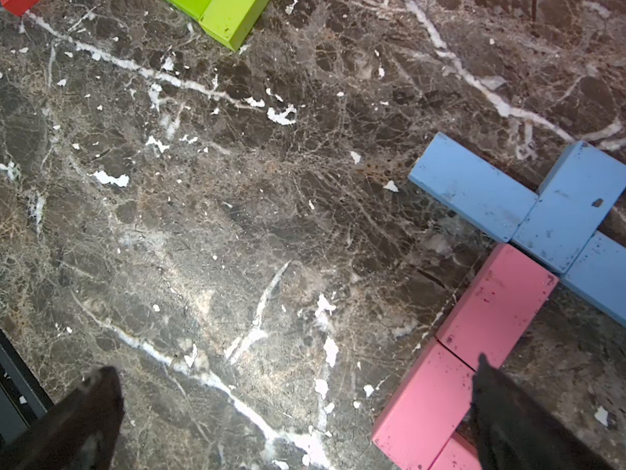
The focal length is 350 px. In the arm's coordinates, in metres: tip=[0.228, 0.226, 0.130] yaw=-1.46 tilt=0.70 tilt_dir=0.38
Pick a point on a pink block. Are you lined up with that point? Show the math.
Pink block: pixel (427, 407)
Going straight down, the gripper lands at: (338, 317)
Error right in the image ≈ 0.046 m
Error up in the image ≈ -0.038 m
Image right, in the arm's axes = (cos(yaw), sin(yaw)) = (cos(-1.46), sin(-1.46)) = (0.111, -0.994)
Image up, in the arm's axes = (-sin(yaw), cos(yaw)) = (0.994, 0.111)
Move = error right · image right + error up · image up = 0.046 · (0.111, -0.994) + (-0.038) · (0.994, 0.111) = (-0.033, -0.050) m
Target = tip + move = (0.228, 0.226) + (-0.033, -0.050) = (0.195, 0.176) m
Distance to move = √((-0.033)² + (-0.050)²) = 0.060 m
Lined up (within 0.02 m)? 0.060 ≥ 0.02, so no
